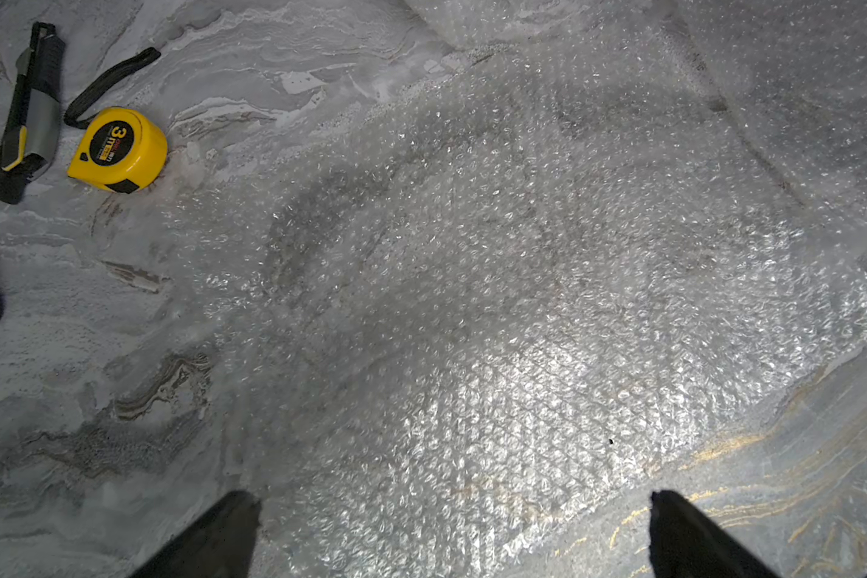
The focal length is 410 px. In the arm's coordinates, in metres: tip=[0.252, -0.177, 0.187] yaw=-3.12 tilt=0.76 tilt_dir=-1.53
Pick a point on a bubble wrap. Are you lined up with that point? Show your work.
Bubble wrap: pixel (515, 286)
Where the gripper would land if lowered straight down: (461, 456)
Offset right in the picture ≈ 0.039 m
Offset up in the picture ≈ 0.106 m
Picture right, in the arm's axes = (cos(yaw), sin(yaw)) = (cos(-3.12), sin(-3.12)) = (-1.000, -0.022)
Picture up, in the arm's axes = (-sin(yaw), cos(yaw)) = (0.022, -1.000)
Move = offset right × picture right + offset up × picture up = 0.039 × (-1.000, -0.022) + 0.106 × (0.022, -1.000) = (-0.037, -0.107) m
Goal = tip + move = (0.252, -0.177) + (-0.037, -0.107) = (0.215, -0.284) m
Distance to move = √((-0.037)² + (-0.107)²) = 0.113 m
Lined up (within 0.02 m)? 0.113 ≥ 0.02, so no
